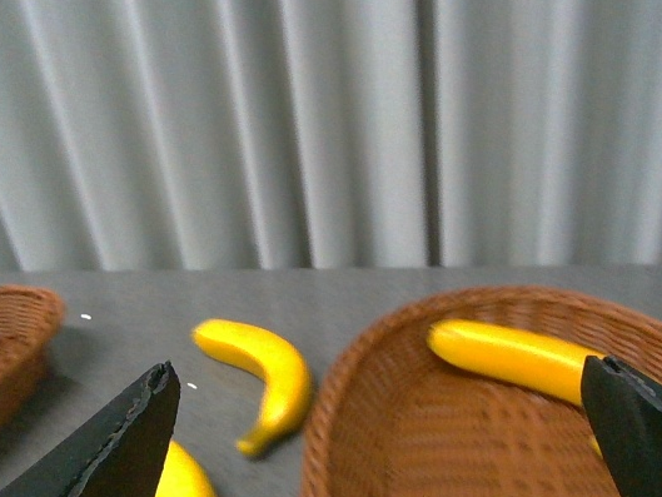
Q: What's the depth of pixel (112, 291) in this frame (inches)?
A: Pixel (112, 291) has a depth from the camera of 26.1 inches.
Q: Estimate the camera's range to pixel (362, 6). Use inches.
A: Along the camera's viewing axis, pixel (362, 6) is 21.7 inches out.
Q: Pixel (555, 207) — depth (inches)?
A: The camera sees pixel (555, 207) at a depth of 23.4 inches.
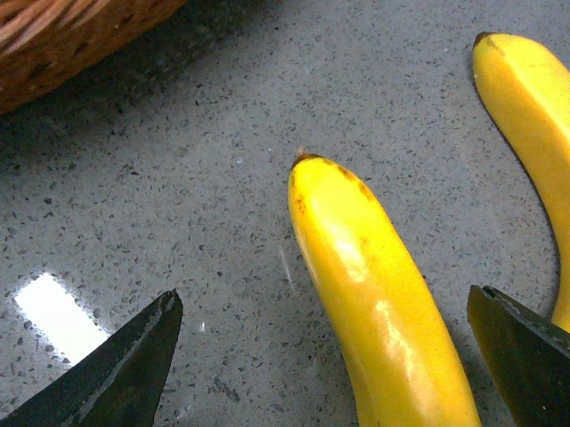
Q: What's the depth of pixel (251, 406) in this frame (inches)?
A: Pixel (251, 406) has a depth from the camera of 5.3 inches.
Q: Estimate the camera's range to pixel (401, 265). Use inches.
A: Along the camera's viewing axis, pixel (401, 265) is 4.9 inches out.
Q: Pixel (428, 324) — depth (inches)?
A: The camera sees pixel (428, 324) at a depth of 4.7 inches.
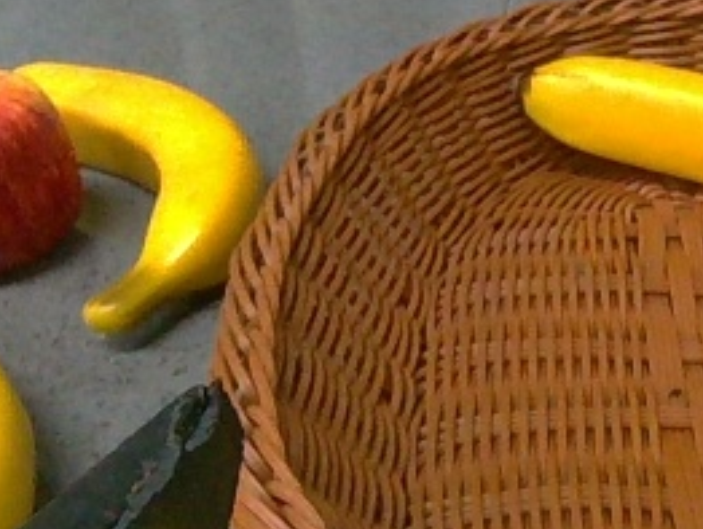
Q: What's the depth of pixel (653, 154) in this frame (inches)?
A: Pixel (653, 154) has a depth from the camera of 14.9 inches.
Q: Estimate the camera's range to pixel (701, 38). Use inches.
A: Along the camera's viewing axis, pixel (701, 38) is 15.7 inches out.
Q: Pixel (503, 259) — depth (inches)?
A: The camera sees pixel (503, 259) at a depth of 14.5 inches.
